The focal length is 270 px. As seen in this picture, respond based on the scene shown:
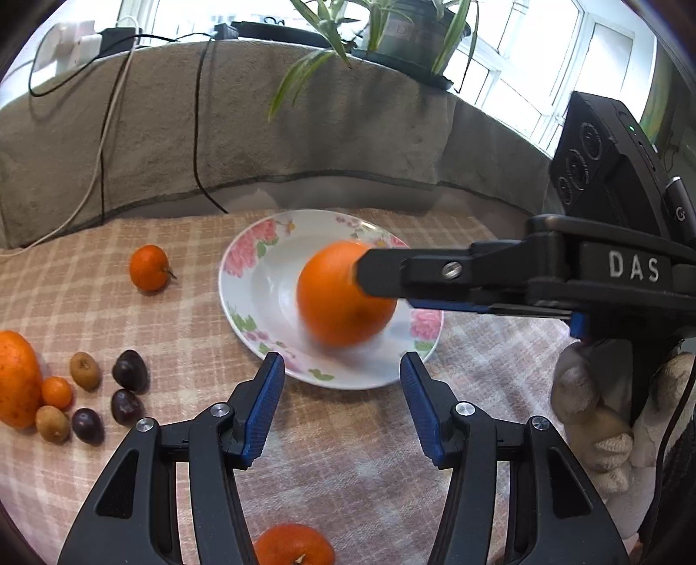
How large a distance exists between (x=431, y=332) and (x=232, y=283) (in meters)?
0.151

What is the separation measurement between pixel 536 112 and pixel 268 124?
1.956m

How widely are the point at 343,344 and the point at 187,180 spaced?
0.249 meters

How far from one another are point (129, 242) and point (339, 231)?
0.733ft

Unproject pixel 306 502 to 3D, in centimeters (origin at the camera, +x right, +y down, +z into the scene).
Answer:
(-2.1, 12.5, 11.8)

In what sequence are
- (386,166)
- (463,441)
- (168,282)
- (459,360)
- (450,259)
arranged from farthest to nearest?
(386,166), (459,360), (168,282), (450,259), (463,441)

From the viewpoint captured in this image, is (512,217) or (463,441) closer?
(463,441)

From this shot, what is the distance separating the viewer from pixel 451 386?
200mm

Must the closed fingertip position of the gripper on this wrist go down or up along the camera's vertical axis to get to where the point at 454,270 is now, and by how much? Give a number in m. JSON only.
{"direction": "up", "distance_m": 0.041}

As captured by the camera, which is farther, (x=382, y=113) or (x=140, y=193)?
(x=382, y=113)

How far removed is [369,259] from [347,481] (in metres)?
0.132

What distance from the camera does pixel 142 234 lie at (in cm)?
22.1

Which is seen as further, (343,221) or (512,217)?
(512,217)

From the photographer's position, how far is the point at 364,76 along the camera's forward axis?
0.228 meters

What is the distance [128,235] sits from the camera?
0.696 ft

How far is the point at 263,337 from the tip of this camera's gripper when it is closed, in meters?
0.058

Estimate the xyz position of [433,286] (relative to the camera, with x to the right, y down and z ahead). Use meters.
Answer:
(0.032, -0.001, 0.090)

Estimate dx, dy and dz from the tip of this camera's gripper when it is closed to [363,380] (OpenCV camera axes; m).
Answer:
(0.013, 0.021, 0.023)

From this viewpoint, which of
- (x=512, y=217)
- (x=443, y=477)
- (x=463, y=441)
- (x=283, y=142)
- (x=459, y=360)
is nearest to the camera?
(x=463, y=441)

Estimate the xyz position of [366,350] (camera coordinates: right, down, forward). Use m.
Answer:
(0.017, 0.045, 0.191)

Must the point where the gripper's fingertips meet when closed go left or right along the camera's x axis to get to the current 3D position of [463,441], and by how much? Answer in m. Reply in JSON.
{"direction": "right", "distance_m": 0.034}

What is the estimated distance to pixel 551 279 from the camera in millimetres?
46

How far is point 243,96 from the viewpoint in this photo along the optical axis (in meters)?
0.204

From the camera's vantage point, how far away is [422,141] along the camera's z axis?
0.961 feet

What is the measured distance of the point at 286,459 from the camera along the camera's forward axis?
135mm

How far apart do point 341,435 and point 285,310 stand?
102 mm

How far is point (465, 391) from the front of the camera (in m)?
0.197
